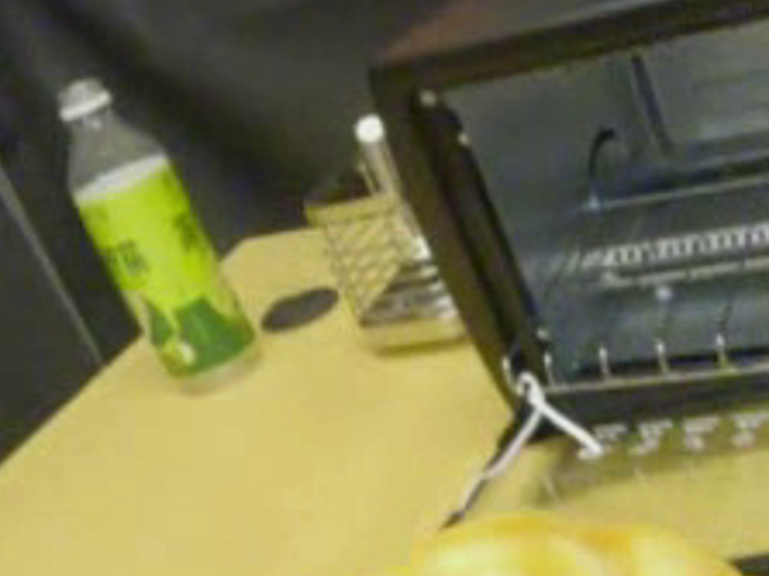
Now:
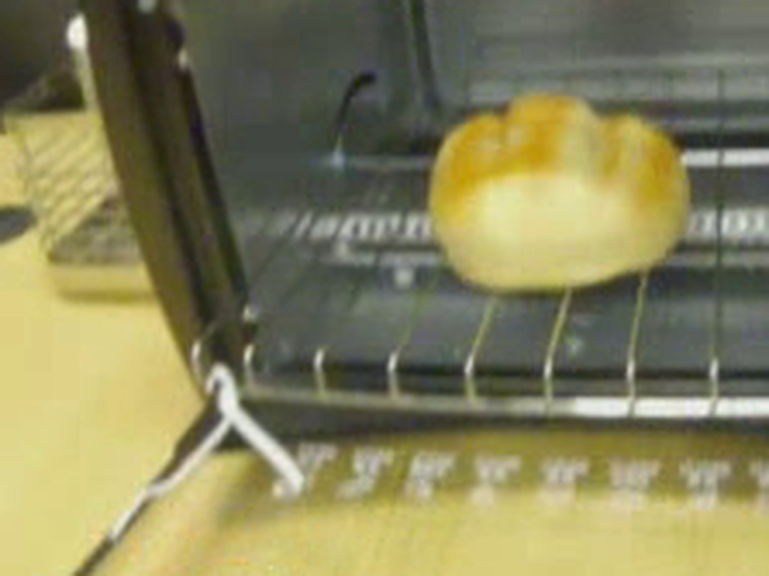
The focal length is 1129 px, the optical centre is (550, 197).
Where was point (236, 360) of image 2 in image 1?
[537, 367]
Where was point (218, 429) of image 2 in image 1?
[530, 423]
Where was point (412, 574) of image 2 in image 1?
[693, 513]
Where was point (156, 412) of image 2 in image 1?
[473, 426]
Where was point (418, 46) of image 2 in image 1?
[646, 100]
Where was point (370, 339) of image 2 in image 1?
[641, 341]
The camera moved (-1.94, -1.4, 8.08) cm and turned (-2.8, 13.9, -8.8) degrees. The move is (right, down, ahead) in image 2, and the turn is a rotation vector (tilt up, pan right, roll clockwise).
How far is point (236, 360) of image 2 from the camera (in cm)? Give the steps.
Match in image 1: (537, 367)
Lens distortion: too large to triangulate
Depth by eye ≈ 34.2 cm
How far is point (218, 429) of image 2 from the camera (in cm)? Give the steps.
Match in image 1: (530, 423)
Lens distortion: too large to triangulate
Depth by eye ≈ 33.3 cm
